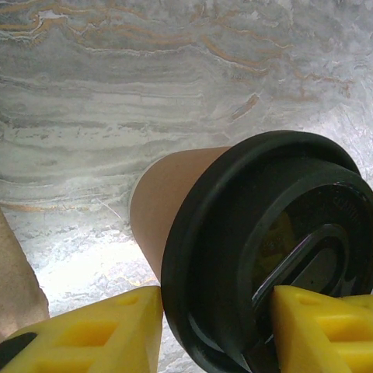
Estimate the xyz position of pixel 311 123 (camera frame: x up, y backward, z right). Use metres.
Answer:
(0.048, -0.224, 0.095)

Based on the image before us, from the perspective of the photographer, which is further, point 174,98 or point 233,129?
point 233,129

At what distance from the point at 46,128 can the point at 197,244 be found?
99 mm

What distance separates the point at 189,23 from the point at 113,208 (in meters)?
0.110

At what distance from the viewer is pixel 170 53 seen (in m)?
0.166

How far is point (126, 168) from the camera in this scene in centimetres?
16.6

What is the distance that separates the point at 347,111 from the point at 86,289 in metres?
0.232

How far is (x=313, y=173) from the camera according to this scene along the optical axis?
0.278 feet

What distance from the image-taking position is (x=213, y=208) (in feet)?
0.289

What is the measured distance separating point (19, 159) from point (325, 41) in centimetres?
21.5

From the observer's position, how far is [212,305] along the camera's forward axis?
85 mm

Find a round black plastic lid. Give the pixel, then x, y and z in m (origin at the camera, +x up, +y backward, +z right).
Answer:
(193, 195), at (-0.003, -0.090, 0.002)

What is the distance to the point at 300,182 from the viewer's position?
0.270 ft

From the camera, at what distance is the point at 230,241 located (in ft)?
0.267

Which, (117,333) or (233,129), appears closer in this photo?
(117,333)

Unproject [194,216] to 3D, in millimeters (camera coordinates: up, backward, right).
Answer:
(-8, -86, 2)

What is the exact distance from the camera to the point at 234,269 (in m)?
0.079

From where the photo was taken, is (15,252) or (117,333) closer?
(117,333)
